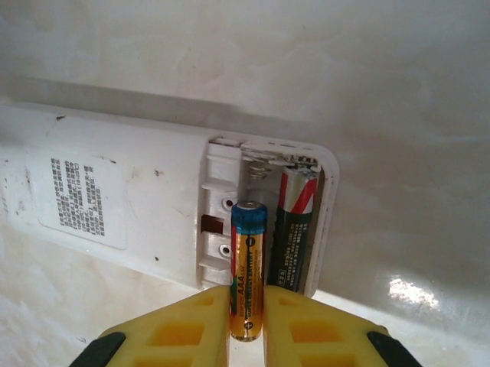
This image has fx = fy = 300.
**Question:** If one sentence says the remote control is not left of centre and another says the remote control is not right of centre, which sentence is correct, the first or the second?
**Answer:** the second

**Question:** In a mirror-image copy of this photo, is the remote control to the left or right of the orange battery seen at (x=249, y=267)?
**Answer:** right

**Question:** A caption banner slides in from one edge of the photo. From which edge, bottom or top, must it come to cover the orange battery seen at (x=249, y=267) before the remote control?
**Answer:** bottom

